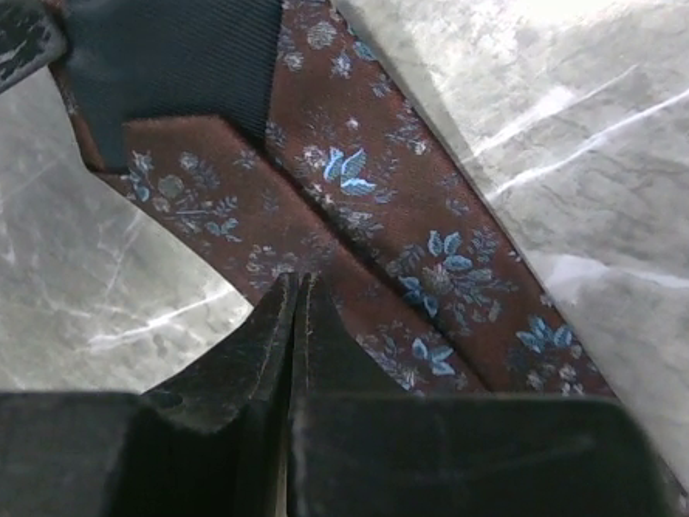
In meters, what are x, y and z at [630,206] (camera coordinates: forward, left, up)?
(0.148, -0.069, 0.013)

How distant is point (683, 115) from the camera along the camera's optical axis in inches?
5.46

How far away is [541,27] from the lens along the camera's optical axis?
0.143m

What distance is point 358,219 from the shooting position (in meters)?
0.164

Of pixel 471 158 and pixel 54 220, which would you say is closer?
pixel 471 158

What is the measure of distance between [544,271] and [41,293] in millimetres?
178

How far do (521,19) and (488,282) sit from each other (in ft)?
0.216

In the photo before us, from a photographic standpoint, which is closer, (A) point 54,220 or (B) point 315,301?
(B) point 315,301

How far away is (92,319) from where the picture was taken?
8.66 inches

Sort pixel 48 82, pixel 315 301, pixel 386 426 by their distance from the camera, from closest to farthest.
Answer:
pixel 386 426 → pixel 315 301 → pixel 48 82

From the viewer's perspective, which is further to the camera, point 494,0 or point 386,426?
point 494,0

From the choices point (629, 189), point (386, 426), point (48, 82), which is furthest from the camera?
point (48, 82)

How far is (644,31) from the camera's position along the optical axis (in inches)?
5.36

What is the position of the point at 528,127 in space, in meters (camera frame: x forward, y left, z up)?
(0.151, -0.046, 0.033)

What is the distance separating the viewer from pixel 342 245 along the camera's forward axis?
0.536ft

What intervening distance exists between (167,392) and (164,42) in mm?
92

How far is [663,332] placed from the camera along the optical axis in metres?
0.155

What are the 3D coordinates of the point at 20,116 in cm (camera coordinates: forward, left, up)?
(20.4, 11.3, 4.9)

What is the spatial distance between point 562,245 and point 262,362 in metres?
0.096

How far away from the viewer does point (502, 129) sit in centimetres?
15.3

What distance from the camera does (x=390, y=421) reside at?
0.034 meters

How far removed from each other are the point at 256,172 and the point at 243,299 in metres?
0.053

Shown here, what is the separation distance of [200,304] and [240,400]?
129 millimetres
